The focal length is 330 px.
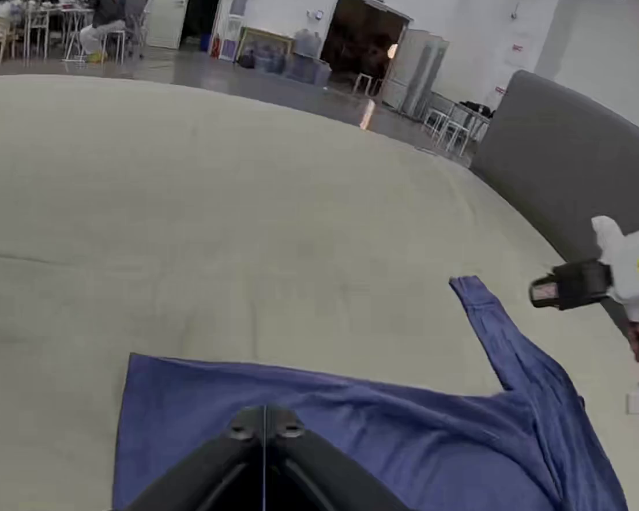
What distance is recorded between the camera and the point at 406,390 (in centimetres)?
28.6

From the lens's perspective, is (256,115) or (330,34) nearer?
(256,115)

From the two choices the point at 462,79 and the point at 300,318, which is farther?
the point at 462,79

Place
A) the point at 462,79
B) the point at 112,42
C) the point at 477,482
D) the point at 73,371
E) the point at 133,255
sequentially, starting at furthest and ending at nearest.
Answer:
the point at 462,79
the point at 112,42
the point at 133,255
the point at 477,482
the point at 73,371

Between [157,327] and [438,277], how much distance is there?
398mm

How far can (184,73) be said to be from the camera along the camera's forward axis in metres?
3.609

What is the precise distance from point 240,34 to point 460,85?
5.123m

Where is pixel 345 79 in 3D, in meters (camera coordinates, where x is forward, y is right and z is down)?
(6.876, 0.726, -3.994)

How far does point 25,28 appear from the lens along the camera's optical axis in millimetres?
2516

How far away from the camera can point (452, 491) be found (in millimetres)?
217

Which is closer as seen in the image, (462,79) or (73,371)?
(73,371)

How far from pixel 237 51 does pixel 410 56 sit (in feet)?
11.005

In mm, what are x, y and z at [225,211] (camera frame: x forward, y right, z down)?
(420, -124, -59)

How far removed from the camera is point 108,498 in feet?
0.437

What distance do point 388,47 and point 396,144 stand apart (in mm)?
6895

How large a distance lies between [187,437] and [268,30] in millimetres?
6912

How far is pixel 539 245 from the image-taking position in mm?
886

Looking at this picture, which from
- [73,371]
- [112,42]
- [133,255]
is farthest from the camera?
[112,42]

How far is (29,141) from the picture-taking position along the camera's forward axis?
395 mm

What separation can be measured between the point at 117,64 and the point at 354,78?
5246mm

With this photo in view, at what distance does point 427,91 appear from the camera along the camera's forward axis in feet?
19.316

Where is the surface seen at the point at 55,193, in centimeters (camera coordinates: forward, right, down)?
(32.1, -33.4, -8.4)

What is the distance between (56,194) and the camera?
0.321 meters
